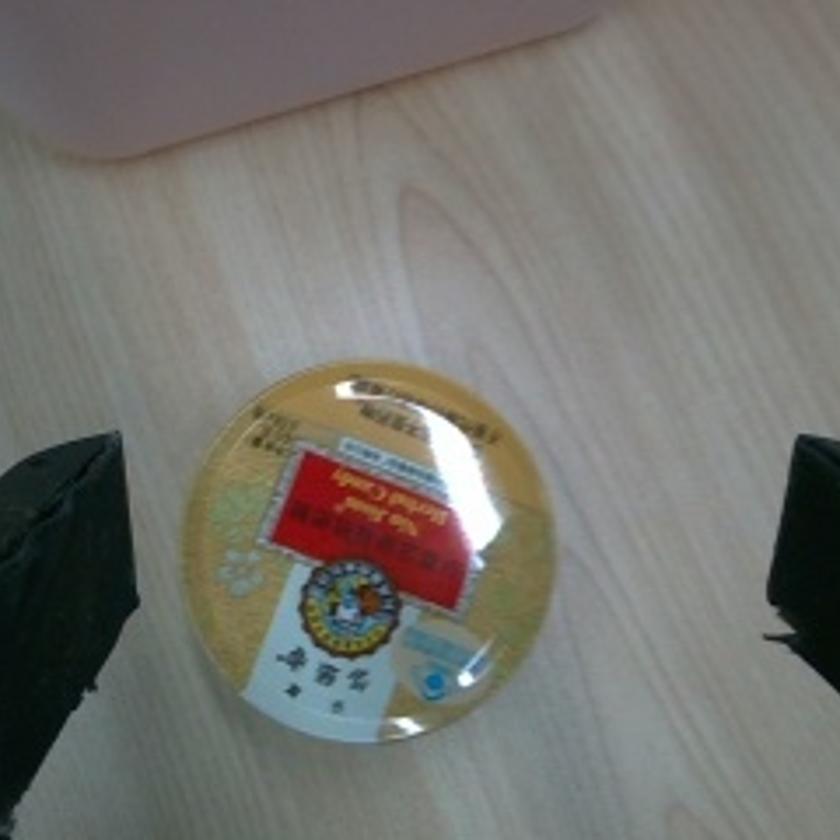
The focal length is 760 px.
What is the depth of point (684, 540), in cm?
17.2
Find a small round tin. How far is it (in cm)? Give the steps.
Pixel: (372, 544)
Opposite edges: (371, 362), (371, 740)
Size in the image = 740 - 362 = 378 px
Actual size ≈ 6.9 cm
Distance from the camera = focal length · actual size / size in the image = 760 · 6.9 / 378 = 13.9 cm
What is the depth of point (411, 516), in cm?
14.2
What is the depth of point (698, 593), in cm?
17.0
